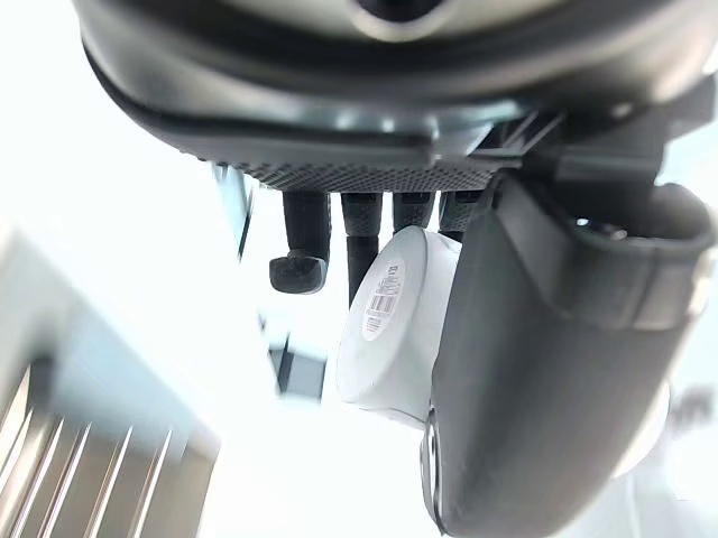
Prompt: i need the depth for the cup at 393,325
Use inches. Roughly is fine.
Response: Around 4 in

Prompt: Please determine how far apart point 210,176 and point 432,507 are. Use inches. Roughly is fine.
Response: Around 11 in

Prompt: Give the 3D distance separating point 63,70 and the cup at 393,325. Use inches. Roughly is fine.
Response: Around 6 in

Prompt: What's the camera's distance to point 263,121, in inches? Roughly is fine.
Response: Around 2 in

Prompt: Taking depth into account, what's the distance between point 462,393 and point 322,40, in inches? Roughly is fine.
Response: Around 2 in

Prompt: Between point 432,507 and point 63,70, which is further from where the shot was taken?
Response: Point 63,70

